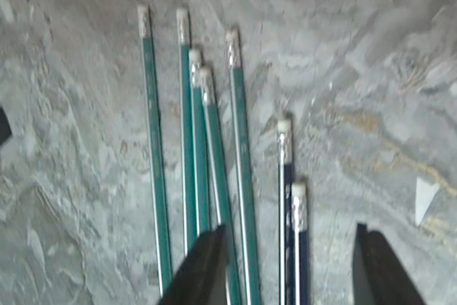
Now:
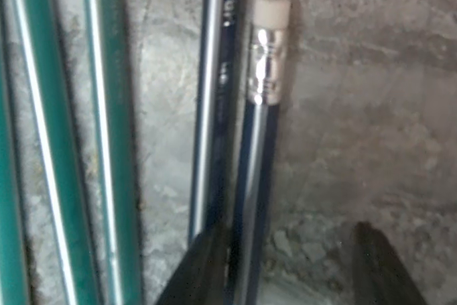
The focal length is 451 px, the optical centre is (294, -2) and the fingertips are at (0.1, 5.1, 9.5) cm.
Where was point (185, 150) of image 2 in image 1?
[276, 256]
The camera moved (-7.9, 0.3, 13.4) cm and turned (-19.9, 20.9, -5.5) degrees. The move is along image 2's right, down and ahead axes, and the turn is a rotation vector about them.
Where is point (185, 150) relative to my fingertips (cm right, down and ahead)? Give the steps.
Match in image 1: (276, 256)
Lens distortion: small
With the camera's turn undone = (276, 256) rotated by (19.9, -20.9, 5.5) degrees = (96, 78)
Disparity in x = 96 − 185 = -89 px
Pixels from centre = 96 − 294 = -198 px
Depth = (focal length × move right − pixels from centre × move ahead) / disparity = (451 × (-7.9) − (-198) × 13.4) / (-89) = (-3562.9 − (-2653.2)) / (-89) = -909.7 / (-89) = 10.2 cm
Right of the camera ≈ -2.5 cm
Down from the camera ≈ 3.2 cm
From the fingertips = (right, down, depth) − fingertips = (-2.5, 3.2, 10.2) − (0.1, 5.1, 9.5) = (-2.6, -1.9, 0.7) cm
Between the fingers? maybe
